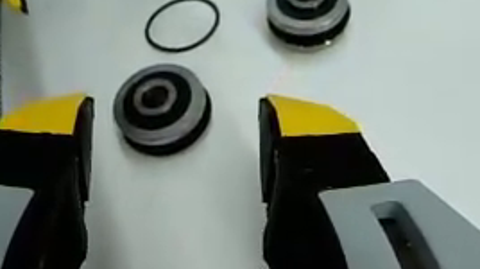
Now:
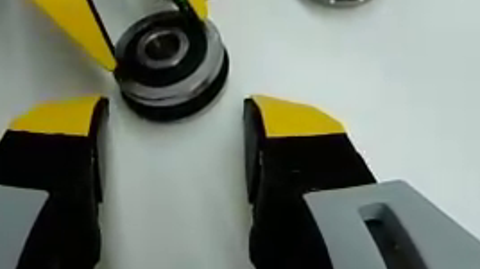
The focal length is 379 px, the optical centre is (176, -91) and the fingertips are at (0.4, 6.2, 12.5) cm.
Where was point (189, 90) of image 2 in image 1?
[178, 131]
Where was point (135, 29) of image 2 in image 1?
[131, 82]
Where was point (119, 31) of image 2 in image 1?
[116, 82]
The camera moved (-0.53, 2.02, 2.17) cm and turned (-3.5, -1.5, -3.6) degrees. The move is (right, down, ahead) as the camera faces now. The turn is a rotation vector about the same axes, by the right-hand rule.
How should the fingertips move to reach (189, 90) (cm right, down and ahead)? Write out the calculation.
In image 1: (178, 131)
Lens distortion: too large to triangulate
Depth ≈ 11.5 cm
Right of the camera ≈ 0.4 cm
Down from the camera ≈ 5.9 cm
Offset = (right, down, depth) - fingertips = (0.4, 5.9, 11.5) - (0.4, 6.2, 12.5) = (0.0, -0.3, -1.0) cm
Is that point where the fingertips would close? yes
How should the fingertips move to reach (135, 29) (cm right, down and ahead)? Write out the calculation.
In image 1: (131, 82)
Lens distortion: too large to triangulate
Depth ≈ 14.1 cm
Right of the camera ≈ -1.6 cm
Down from the camera ≈ 4.6 cm
Offset = (right, down, depth) - fingertips = (-1.6, 4.6, 14.1) - (0.4, 6.2, 12.5) = (-2.0, -1.6, 1.6) cm
Is that point where the fingertips would close? no
